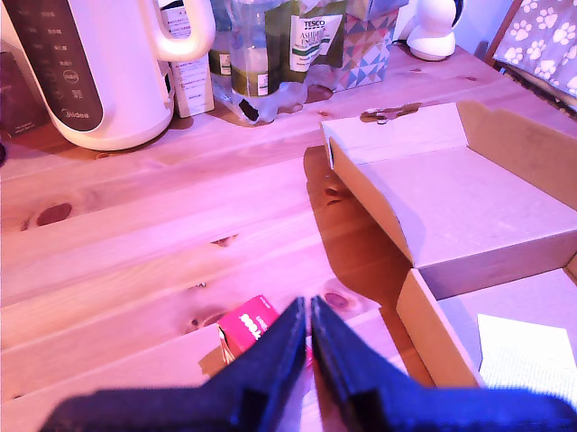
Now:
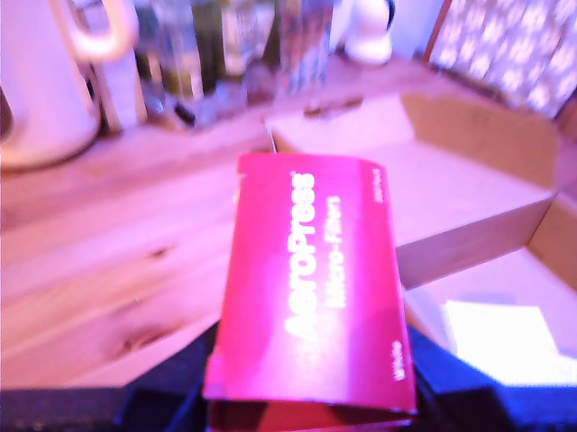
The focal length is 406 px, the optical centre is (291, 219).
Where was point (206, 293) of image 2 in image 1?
[261, 282]
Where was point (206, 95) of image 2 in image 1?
[269, 92]
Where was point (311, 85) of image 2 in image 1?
[370, 80]
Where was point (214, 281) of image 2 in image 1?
[268, 271]
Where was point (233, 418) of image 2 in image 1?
on the gripper
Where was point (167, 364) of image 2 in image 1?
on the gripper
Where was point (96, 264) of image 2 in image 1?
[170, 246]
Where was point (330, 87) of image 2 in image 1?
[388, 81]
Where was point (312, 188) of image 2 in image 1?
moved
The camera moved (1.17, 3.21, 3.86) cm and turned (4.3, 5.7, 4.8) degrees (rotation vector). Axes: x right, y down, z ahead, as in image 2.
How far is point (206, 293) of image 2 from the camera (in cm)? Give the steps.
Match in image 1: (261, 282)
Lens distortion: small
Without the rotation = (261, 282) rotated by (-4.3, -5.7, -4.8) degrees = (226, 319)
Parallax in y = 319 - 293 = 26 px
Pixels from centre = 319 - 219 = 100 px
Depth = (focal length * move down - pixels from centre * move ahead) / parallax = (406 * 3.21 - 100 * 3.86) / 26 = (1303.26 - 386) / 26 = 917.26 / 26 = 35.3 cm
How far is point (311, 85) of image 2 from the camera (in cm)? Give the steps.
Match in image 1: (370, 80)
Lens distortion: small
Without the rotation = (370, 80) rotated by (-4.3, -5.7, -4.8) degrees = (317, 111)
Parallax in y = 111 - 85 = 26 px
Pixels from centre = 111 - 219 = -108 px
Depth = (focal length * move down - pixels from centre * move ahead) / parallax = (406 * 3.21 - (-108) * 3.86) / 26 = (1303.26 - (-416.88)) / 26 = 1720.14 / 26 = 66.2 cm
